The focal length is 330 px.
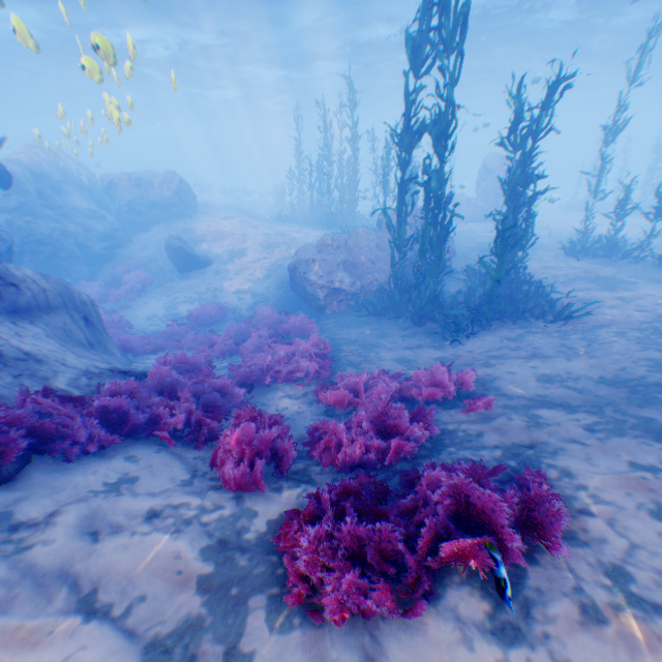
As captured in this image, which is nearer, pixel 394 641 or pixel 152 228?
pixel 394 641

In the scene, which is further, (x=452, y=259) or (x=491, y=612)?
(x=452, y=259)

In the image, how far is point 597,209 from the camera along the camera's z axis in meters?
29.8

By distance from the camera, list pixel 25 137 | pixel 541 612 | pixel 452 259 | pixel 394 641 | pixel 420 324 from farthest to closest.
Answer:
1. pixel 25 137
2. pixel 452 259
3. pixel 420 324
4. pixel 541 612
5. pixel 394 641

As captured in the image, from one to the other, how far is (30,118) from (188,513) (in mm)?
74267

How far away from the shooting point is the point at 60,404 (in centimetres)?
420

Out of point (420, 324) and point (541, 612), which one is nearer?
point (541, 612)

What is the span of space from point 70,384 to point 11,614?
3.30 meters

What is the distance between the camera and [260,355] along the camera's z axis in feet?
24.9

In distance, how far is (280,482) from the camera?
147 inches

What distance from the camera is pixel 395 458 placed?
12.9 ft

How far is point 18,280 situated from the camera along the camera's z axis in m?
6.13

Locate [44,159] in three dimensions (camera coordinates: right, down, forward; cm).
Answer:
(-1538, -920, 1780)

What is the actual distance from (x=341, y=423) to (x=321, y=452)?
0.50 m

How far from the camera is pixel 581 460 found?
3852mm

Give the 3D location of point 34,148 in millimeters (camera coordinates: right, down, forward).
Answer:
(-17640, -10868, 19703)

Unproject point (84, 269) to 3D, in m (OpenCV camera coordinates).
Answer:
(-11.81, -2.95, 15.84)

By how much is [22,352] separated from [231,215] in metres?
19.6

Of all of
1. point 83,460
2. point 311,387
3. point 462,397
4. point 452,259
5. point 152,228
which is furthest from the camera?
point 152,228

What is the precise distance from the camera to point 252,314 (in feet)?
40.8

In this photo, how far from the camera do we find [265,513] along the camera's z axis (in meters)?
3.23

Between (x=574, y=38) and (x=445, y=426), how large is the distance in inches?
1404

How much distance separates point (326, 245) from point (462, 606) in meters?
11.7
